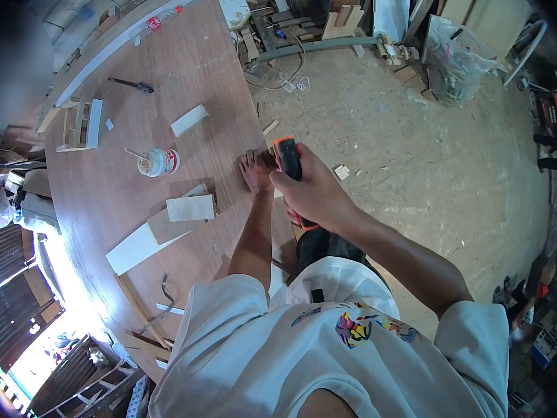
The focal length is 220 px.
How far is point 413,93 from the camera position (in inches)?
45.84

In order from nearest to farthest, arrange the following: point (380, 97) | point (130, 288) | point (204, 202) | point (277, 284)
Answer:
1. point (204, 202)
2. point (277, 284)
3. point (130, 288)
4. point (380, 97)

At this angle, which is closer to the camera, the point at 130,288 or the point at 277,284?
the point at 277,284

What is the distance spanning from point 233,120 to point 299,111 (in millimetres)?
811

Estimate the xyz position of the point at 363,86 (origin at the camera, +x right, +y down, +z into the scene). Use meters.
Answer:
(0.559, -0.820, 1.171)

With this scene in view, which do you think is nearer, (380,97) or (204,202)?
(204,202)

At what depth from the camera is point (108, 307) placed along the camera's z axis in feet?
2.54

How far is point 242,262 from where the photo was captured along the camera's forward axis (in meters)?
0.34

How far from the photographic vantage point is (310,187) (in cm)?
23.1

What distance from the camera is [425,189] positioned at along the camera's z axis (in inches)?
51.08

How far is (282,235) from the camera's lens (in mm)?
636

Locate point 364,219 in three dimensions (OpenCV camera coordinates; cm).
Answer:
(9.4, 1.1, 22.3)

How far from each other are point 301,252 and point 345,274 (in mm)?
129

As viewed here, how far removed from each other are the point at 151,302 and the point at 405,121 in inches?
71.43

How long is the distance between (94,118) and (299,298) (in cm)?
102.2

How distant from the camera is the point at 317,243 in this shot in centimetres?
52.9

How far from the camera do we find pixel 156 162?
49.0 cm

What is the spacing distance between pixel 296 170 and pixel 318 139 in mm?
1121

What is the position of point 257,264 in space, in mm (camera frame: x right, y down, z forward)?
(-35, 94, 352)

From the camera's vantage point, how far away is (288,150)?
0.834ft

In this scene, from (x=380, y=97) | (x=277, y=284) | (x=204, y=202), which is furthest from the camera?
(x=380, y=97)

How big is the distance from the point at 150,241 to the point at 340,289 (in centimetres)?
62.5

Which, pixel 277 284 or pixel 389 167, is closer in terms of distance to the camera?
pixel 277 284
